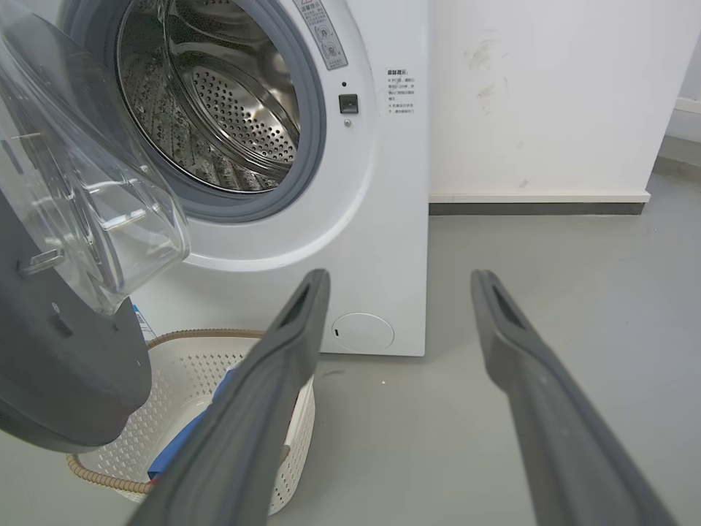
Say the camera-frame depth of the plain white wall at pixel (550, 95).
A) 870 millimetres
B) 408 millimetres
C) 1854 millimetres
A
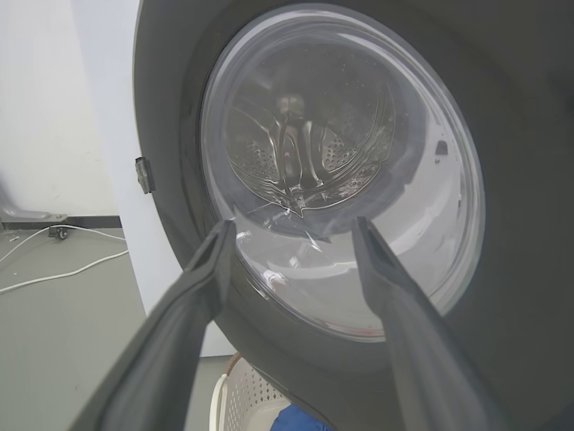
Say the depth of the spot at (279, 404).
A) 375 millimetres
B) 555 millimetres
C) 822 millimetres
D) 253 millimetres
B
